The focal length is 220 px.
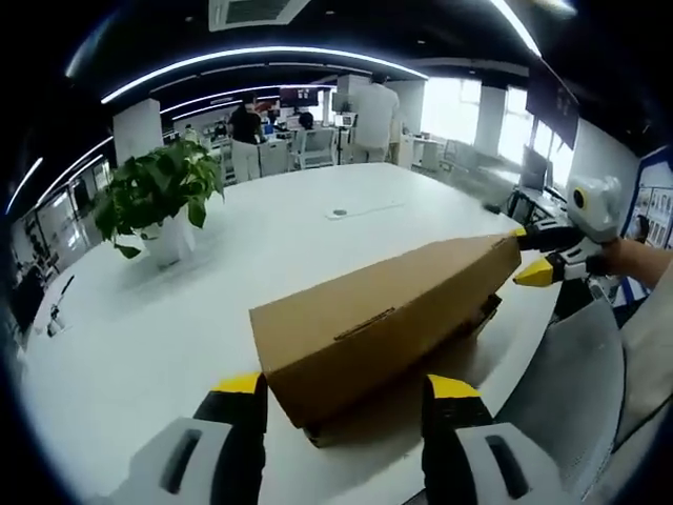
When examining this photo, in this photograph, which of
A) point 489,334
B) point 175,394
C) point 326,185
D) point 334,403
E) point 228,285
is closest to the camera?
point 334,403

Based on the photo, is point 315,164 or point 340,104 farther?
point 340,104

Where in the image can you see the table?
[158, 347]

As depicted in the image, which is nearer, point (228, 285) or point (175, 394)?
point (175, 394)

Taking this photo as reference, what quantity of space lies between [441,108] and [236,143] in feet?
13.979

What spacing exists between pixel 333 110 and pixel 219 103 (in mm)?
4059

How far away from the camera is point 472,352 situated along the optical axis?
0.947 ft

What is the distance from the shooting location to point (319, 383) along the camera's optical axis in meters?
0.104

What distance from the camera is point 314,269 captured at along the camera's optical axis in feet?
1.416

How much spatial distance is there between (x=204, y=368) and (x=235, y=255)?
0.283m

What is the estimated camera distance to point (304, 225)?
22.45 inches

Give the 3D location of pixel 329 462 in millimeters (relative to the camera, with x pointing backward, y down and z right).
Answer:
(-178, 207, -19)

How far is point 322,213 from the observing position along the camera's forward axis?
633 millimetres

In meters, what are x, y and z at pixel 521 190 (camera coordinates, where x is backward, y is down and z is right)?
(-0.779, -0.405, 0.849)

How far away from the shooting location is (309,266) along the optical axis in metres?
0.438

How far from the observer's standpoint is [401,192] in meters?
0.822

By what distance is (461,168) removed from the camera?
97.92 inches

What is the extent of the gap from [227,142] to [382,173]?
7.569 ft
